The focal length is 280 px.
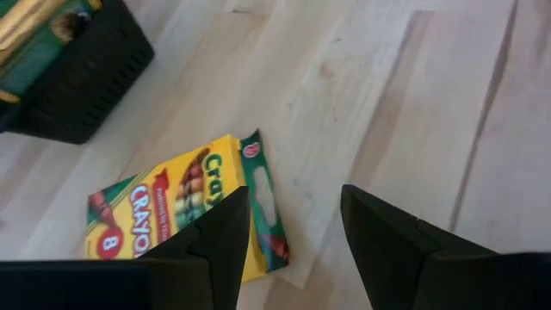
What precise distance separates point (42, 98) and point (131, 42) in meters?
0.063

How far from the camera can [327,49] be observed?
164 mm

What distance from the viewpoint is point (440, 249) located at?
62 mm

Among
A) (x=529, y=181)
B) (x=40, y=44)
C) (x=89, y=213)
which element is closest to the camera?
(x=529, y=181)

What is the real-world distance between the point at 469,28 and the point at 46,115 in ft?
0.780

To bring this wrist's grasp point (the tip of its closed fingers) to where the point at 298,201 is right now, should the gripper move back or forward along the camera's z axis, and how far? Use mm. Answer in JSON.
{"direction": "forward", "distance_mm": 25}

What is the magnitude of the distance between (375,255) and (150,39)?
229mm

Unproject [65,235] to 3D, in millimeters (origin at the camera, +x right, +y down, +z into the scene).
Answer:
(-132, 50, 175)

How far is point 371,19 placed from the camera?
0.531ft

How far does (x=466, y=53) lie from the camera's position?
0.135 metres

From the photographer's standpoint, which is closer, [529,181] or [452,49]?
[529,181]

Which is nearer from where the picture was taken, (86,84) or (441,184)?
(441,184)

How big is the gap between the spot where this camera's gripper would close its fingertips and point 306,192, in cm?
2.6

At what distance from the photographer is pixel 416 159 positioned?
124 millimetres

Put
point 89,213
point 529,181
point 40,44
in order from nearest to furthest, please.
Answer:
point 529,181 < point 40,44 < point 89,213

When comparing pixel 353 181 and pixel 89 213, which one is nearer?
pixel 353 181

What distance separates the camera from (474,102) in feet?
0.411

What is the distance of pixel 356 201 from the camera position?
0.320 ft

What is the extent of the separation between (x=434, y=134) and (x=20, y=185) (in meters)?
0.276

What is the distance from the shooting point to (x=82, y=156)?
0.198m

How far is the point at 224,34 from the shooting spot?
7.80 inches

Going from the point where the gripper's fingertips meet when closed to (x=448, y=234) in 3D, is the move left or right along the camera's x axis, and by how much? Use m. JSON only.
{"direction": "right", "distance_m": 0.033}

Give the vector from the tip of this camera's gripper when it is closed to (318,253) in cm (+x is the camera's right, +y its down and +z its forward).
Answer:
(0.8, 2.4, 1.3)

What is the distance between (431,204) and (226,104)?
0.121m

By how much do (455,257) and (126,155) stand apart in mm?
185

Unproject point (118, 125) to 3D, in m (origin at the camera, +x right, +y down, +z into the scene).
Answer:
(-0.111, -0.021, 0.198)

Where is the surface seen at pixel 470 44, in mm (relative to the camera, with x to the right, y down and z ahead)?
(96, -55, 137)
